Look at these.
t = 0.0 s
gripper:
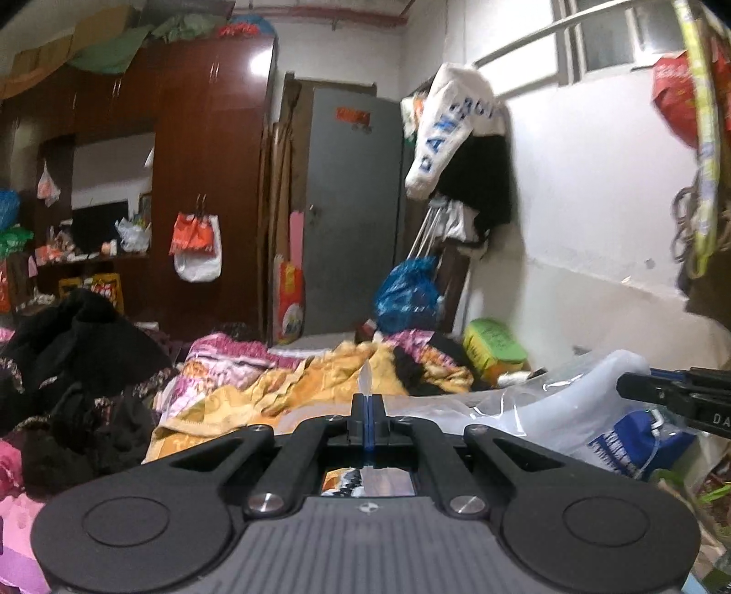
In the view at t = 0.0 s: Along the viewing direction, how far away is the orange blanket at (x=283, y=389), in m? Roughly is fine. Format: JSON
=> {"result_m": 1.1}
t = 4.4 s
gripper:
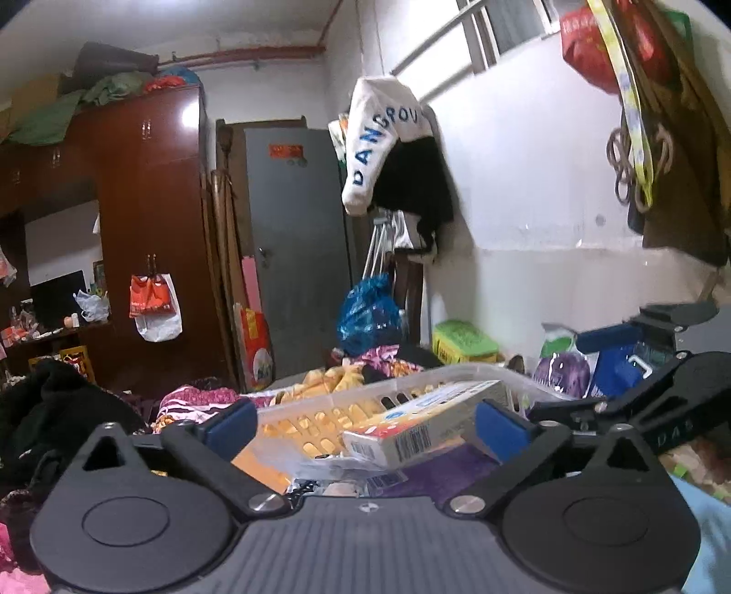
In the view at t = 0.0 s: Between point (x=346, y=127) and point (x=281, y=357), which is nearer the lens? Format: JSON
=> {"result": "point (x=281, y=357)"}
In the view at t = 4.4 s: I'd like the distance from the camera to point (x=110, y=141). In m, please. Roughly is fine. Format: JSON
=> {"result_m": 1.6}
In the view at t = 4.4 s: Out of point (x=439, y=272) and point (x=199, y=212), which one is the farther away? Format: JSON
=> {"result": "point (x=199, y=212)"}
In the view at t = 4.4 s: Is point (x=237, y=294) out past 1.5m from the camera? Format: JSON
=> {"result": true}
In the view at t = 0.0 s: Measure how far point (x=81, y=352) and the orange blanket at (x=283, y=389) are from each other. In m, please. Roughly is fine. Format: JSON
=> {"result_m": 0.7}
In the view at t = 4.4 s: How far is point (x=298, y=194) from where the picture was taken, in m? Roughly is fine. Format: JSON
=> {"result_m": 2.5}
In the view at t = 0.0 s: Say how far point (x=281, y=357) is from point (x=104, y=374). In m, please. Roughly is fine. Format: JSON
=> {"result_m": 0.7}
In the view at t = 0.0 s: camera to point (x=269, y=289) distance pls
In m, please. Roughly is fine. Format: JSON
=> {"result_m": 2.5}
